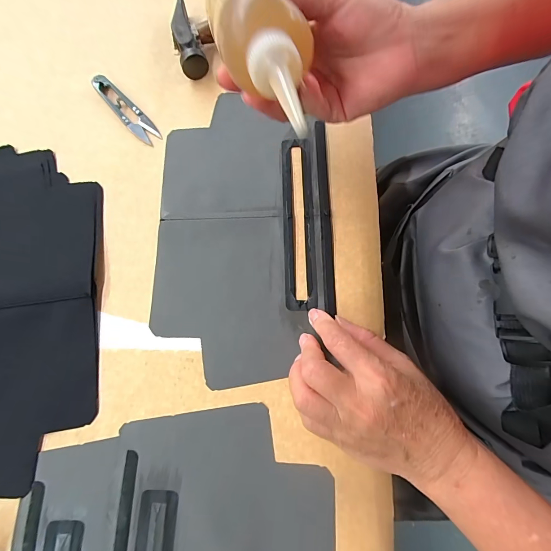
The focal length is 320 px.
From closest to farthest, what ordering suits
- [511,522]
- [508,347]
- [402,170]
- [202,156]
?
[511,522] < [508,347] < [202,156] < [402,170]

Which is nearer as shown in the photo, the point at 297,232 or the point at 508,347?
the point at 508,347

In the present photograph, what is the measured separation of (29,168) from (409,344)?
1.385 feet

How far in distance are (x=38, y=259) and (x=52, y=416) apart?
0.459ft

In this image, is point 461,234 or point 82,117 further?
point 82,117

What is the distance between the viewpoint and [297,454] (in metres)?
0.258

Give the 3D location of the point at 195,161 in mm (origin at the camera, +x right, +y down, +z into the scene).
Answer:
(-82, -118, 335)

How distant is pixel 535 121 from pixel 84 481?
15.65 inches

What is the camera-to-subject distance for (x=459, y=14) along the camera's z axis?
0.240 meters

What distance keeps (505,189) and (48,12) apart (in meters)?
0.538

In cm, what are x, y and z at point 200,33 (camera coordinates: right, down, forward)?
(-8.2, -26.5, 35.6)

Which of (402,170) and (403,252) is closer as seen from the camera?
(403,252)

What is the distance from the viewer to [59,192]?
0.323m

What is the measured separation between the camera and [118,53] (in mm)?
375

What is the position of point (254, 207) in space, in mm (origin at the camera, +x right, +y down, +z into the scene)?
(-20, -66, 315)

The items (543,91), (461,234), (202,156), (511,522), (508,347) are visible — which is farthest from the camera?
(202,156)

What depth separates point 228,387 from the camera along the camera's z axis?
274mm

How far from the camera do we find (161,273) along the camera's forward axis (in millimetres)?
301

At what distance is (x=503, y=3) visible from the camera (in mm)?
242

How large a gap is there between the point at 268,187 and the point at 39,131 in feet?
0.838

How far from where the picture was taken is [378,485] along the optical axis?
25.2 cm

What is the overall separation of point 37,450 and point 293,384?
8.51 inches

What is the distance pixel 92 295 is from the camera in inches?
11.48
